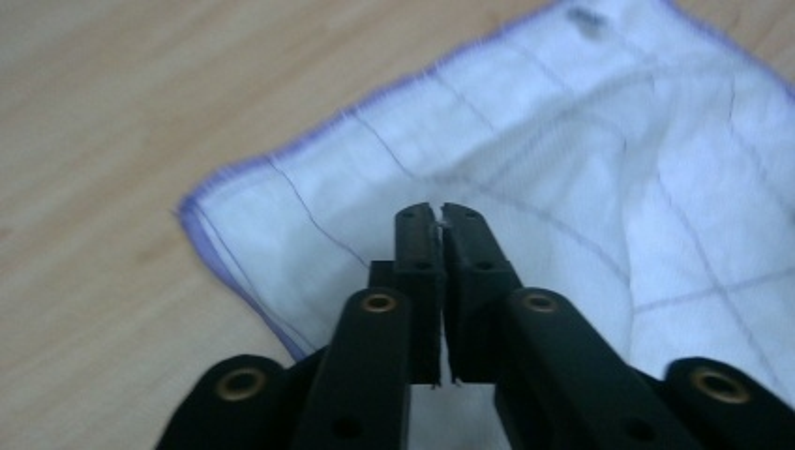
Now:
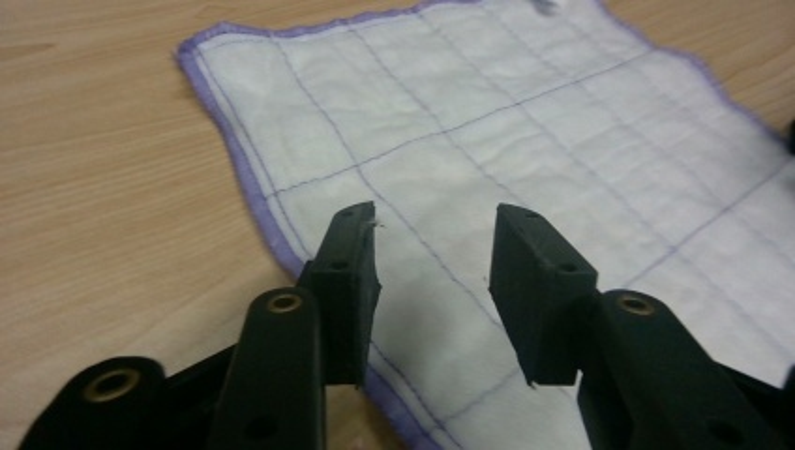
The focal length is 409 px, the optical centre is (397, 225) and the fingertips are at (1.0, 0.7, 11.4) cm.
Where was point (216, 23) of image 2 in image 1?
[214, 171]
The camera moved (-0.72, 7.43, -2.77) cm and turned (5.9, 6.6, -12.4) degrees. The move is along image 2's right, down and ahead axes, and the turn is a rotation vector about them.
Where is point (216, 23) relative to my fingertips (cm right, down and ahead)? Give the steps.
In image 1: (214, 171)
Lens distortion: small
Corrected for the turn = (214, 171) rotated by (-5.9, -6.6, 12.4) degrees = (170, 166)
Disparity in y = 166 − 23 = 143 px
Pixels from centre = 166 − 225 = -59 px
Depth = (focal length × move down − pixels from centre × move ahead) ÷ disparity = (409 × 7.43 − (-59) × (-2.77)) ÷ 143 = (3038.87 − 163.43) ÷ 143 = 2875.44 ÷ 143 = 20.1 cm
Right of the camera ≈ -9.0 cm
Down from the camera ≈ -10.1 cm
Offset = (right, down, depth) − fingertips = (-9.0, -10.1, 20.1) − (1.0, 0.7, 11.4) = (-10.0, -10.8, 8.7) cm
Between the fingers? no
